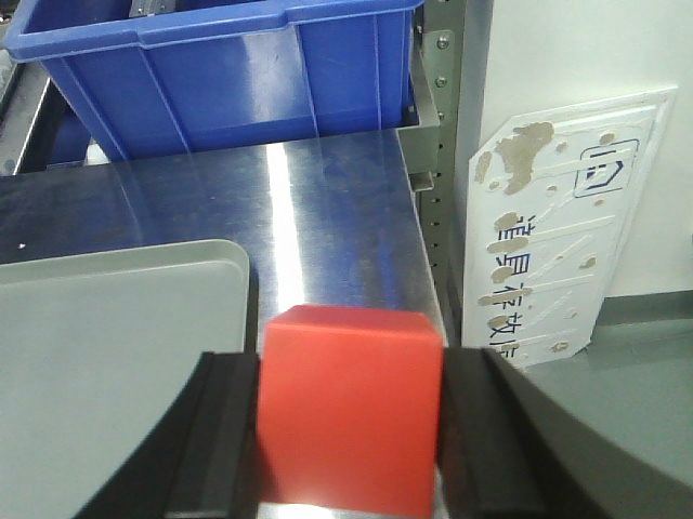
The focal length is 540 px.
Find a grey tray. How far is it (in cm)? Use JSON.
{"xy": [106, 332], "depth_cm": 39.0}
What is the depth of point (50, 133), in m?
0.63
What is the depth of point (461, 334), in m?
1.08
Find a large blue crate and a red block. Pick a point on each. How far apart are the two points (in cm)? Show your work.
Large blue crate: pixel (212, 75), depth ≈ 48.5 cm
Red block: pixel (350, 375), depth ≈ 9.6 cm
Offset in the image plane ≈ 21.0 cm
Depth offset = 48.5 - 9.6 = 38.9 cm
Straight-line distance = √(offset in the image plane² + depth offset²) = √(21.0² + 38.9²) = 44.2 cm
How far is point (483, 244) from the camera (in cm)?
91.7
